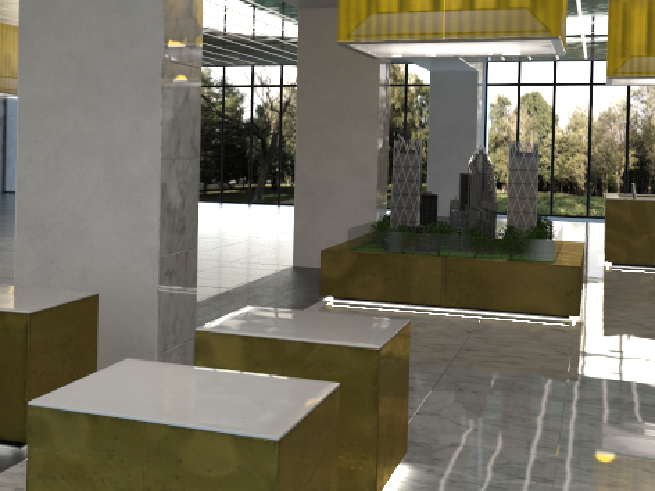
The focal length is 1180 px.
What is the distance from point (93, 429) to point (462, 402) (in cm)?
744

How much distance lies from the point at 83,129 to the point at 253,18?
21.1 m

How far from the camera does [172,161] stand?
41.3ft

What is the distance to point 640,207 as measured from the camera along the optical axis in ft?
97.2

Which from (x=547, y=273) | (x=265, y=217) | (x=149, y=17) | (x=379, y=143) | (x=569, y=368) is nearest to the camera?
(x=149, y=17)

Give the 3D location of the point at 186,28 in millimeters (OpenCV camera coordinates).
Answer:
(-1399, -2303, 12854)

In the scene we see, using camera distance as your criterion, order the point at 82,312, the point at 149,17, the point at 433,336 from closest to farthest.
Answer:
the point at 82,312 → the point at 149,17 → the point at 433,336

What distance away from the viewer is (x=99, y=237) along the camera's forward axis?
12.4m

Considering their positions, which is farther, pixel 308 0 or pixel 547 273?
pixel 308 0

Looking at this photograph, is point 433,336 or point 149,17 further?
point 433,336

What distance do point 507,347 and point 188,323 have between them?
200 inches

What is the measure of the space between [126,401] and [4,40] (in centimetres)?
2824

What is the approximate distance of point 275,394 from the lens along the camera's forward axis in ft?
22.6

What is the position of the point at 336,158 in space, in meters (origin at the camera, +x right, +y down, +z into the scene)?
(0.17, -1.78, 25.86)

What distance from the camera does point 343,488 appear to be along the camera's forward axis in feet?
29.3

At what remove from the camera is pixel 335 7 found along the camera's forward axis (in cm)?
2560

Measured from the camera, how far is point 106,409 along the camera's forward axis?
611cm

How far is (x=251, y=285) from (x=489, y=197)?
4169 mm

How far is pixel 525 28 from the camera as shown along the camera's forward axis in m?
19.3

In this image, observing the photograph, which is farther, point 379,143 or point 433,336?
point 379,143

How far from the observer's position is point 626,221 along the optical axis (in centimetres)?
2969

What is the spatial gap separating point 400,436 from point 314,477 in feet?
10.7

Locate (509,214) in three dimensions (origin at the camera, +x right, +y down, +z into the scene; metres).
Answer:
(2.86, -0.56, 22.25)
